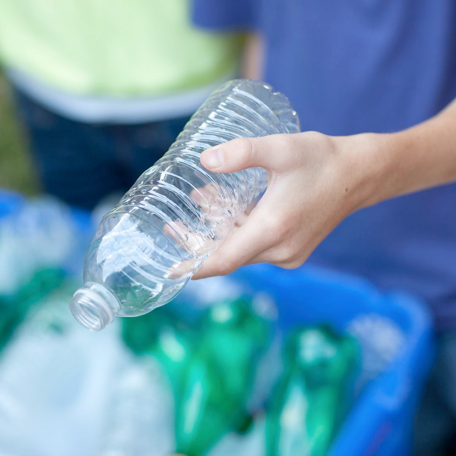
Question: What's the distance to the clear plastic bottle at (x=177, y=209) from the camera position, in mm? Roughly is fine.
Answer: 528

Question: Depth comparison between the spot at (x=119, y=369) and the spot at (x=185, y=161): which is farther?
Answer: spot at (x=119, y=369)

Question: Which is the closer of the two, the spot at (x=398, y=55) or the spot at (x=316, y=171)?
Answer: spot at (x=316, y=171)

